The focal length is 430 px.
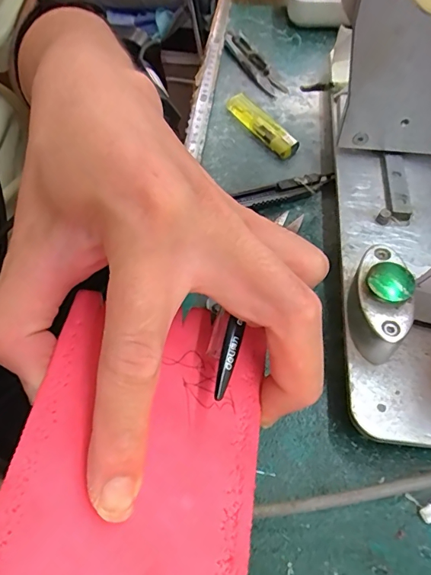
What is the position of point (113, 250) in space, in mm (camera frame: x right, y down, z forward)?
(-32, -12, 135)

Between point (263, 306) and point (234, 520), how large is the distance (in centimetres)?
6.7

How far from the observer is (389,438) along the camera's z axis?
0.20 meters

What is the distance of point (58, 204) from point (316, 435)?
0.17m

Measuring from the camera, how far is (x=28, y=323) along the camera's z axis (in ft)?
0.50

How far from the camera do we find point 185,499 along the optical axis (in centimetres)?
13.8

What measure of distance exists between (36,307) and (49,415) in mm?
38

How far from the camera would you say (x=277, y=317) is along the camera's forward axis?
0.14m

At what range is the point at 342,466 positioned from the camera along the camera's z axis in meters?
0.22

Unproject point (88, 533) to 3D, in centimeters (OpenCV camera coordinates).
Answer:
(-3.9, 7.5, 13.2)

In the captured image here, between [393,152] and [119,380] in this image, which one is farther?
[393,152]

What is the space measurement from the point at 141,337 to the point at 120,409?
23mm

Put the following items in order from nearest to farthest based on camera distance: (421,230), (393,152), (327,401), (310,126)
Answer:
1. (327,401)
2. (421,230)
3. (393,152)
4. (310,126)

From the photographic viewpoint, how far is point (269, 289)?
0.458 feet

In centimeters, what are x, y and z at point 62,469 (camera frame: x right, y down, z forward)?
(-5.0, 6.0, 14.2)

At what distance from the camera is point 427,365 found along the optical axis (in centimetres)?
22.2

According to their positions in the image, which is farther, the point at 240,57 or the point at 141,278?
the point at 240,57

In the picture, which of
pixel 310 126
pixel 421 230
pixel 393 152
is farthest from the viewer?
pixel 310 126

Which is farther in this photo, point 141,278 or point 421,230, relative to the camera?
point 421,230

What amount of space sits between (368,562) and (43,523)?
5.58 inches

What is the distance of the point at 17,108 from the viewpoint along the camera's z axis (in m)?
0.35

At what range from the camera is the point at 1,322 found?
15.1cm

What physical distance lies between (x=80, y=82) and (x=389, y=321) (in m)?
0.17
